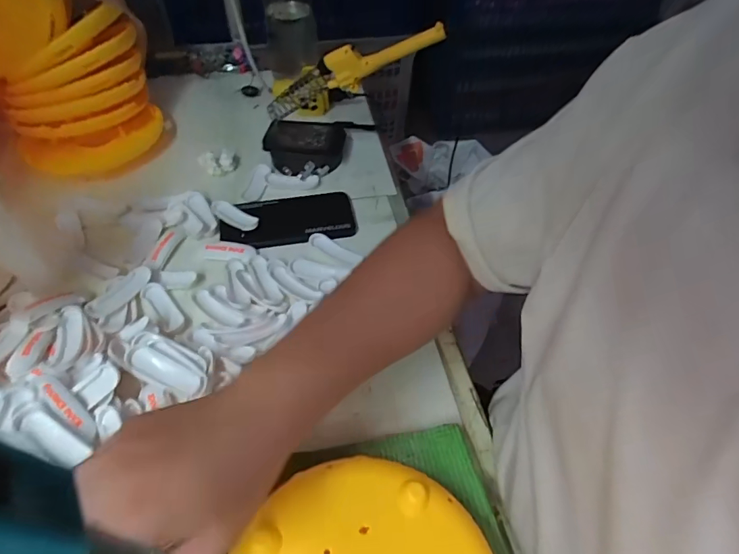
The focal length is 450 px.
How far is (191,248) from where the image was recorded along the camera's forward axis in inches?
20.39

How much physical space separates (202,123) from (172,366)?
0.47 meters

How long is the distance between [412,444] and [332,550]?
0.349 feet

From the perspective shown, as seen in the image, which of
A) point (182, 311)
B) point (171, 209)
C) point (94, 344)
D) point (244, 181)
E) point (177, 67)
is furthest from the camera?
point (177, 67)

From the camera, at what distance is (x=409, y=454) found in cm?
36.7

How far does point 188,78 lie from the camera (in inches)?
29.50

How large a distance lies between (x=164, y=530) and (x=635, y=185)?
0.29 metres

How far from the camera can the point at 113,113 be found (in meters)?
0.60

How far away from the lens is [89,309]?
438mm

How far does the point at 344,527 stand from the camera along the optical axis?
11.81 inches

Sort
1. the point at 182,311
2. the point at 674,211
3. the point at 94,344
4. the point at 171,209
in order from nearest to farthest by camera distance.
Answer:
the point at 674,211 < the point at 94,344 < the point at 182,311 < the point at 171,209

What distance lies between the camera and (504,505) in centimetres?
35.7

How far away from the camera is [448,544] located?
29.7cm

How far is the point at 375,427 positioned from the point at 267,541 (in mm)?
138

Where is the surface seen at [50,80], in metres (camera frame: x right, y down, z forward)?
(-0.395, -0.243, 0.559)

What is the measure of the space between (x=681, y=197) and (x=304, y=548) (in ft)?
0.97

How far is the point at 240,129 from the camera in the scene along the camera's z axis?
0.73 metres

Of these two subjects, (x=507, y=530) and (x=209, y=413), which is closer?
(x=209, y=413)

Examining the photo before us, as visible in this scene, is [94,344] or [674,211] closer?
[674,211]

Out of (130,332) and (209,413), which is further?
(130,332)

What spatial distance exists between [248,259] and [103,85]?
31.9 centimetres

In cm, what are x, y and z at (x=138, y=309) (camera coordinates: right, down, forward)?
(-23.7, 3.4, 46.3)

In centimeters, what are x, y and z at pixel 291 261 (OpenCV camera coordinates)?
(-8.6, -1.7, 49.6)
